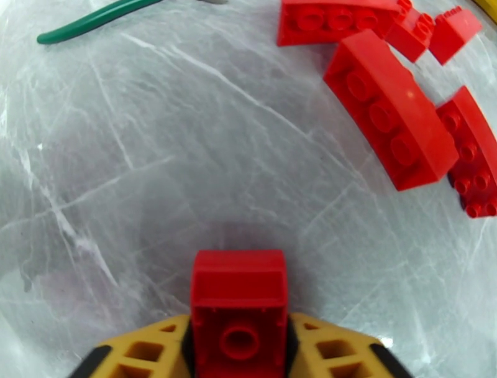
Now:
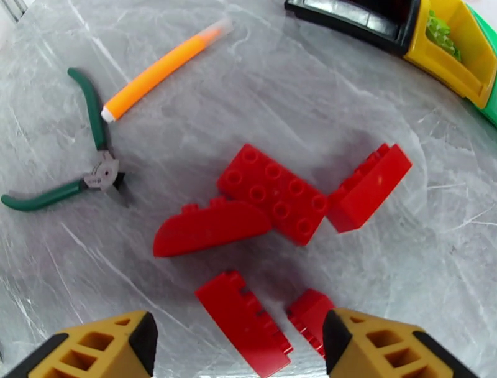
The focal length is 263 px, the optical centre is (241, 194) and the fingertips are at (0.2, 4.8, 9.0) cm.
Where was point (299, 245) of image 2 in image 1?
[414, 61]
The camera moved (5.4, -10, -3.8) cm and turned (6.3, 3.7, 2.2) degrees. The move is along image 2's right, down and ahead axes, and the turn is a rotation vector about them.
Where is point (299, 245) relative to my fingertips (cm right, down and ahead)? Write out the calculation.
Match in image 1: (414, 61)
Lens distortion: too large to triangulate
Depth ≈ 16.1 cm
Right of the camera ≈ 3.7 cm
Down from the camera ≈ 3.2 cm
Offset = (right, down, depth) − fingertips = (3.7, 3.2, 16.1) − (0.2, 4.8, 9.0) = (3.5, -1.6, 7.1) cm
Between the fingers? no
